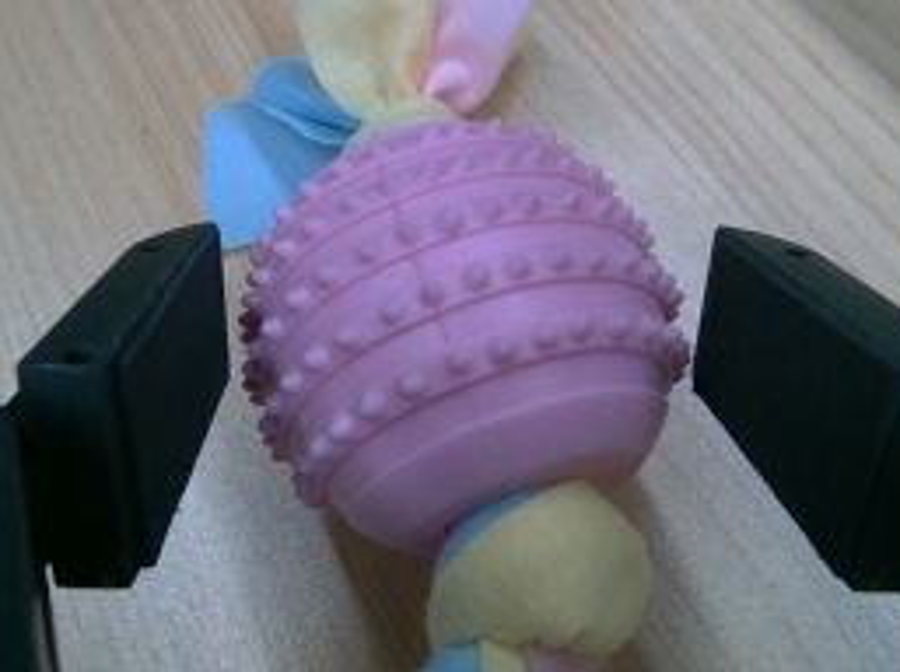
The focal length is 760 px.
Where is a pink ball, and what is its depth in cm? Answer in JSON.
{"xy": [467, 344], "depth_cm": 7.5}
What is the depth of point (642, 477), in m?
0.122
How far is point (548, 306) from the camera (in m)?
0.077
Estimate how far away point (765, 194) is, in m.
0.143
